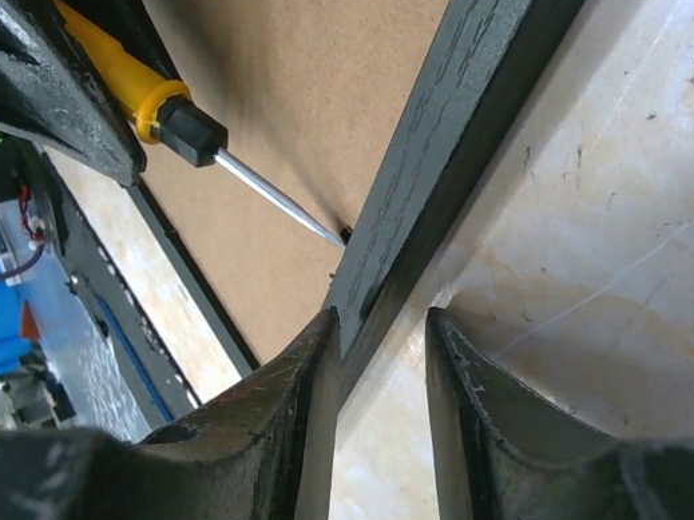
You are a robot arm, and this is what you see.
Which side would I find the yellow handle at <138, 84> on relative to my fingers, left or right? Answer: The answer is left.
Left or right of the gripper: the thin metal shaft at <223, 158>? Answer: Hmm, left.
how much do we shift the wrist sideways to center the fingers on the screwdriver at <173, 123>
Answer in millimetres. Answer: Looks like 56 millimetres left.
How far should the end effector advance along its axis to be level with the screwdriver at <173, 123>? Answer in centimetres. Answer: 4.3 centimetres ahead.
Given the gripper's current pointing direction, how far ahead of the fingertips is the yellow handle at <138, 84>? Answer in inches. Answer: Around 2.0 inches forward.
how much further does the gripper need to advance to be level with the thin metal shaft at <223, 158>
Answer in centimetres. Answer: 4.1 centimetres in the pointing direction.
